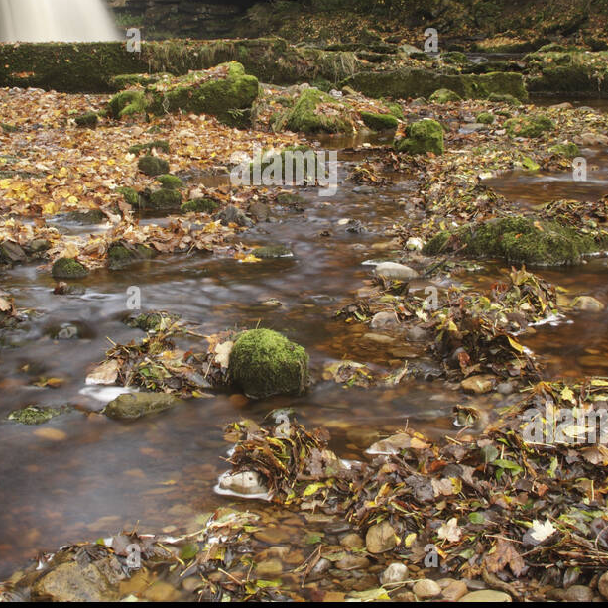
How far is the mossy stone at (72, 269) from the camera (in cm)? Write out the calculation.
Endpoints: (50, 269), (88, 269)
Actual span ≈ 33.8 cm
Apparent span = 88 - 50 = 38 px
Focal length ≈ 710 px
Distance from the camera = focal length * actual span / apparent span = 710 * 33.8 / 38 = 631.5 cm
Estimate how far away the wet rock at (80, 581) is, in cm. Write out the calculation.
Endpoints: (34, 586), (115, 584)
Actual span ≈ 31.0 cm
Apparent span = sqrt((115 - 34)^2 + (586 - 584)^2) = 81 px
Distance from the camera = focal length * actual span / apparent span = 710 * 31.0 / 81 = 271.7 cm
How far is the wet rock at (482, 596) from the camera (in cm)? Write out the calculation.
Endpoints: (458, 599), (512, 599)
Actual span ≈ 19.2 cm
Apparent span = 512 - 458 = 54 px
Distance from the camera = focal length * actual span / apparent span = 710 * 19.2 / 54 = 252.4 cm
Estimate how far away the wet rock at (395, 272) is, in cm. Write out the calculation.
Endpoints: (374, 267), (417, 277)
Actual span ≈ 39.0 cm
Apparent span = sqrt((417 - 374)^2 + (277 - 267)^2) = 44 px
Distance from the camera = focal length * actual span / apparent span = 710 * 39.0 / 44 = 629.3 cm
